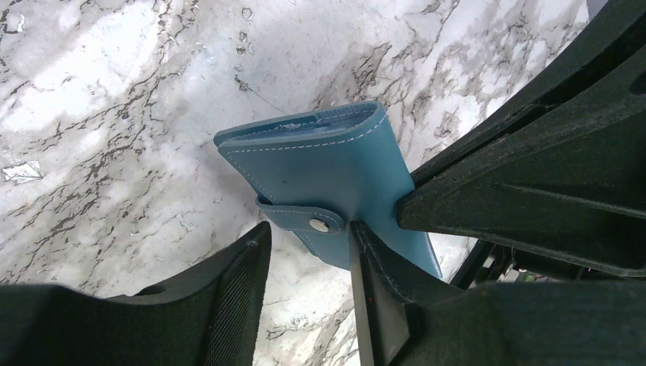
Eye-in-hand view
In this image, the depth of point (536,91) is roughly 107 mm.
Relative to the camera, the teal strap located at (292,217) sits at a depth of 153 mm.
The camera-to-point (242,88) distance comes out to 172 mm.
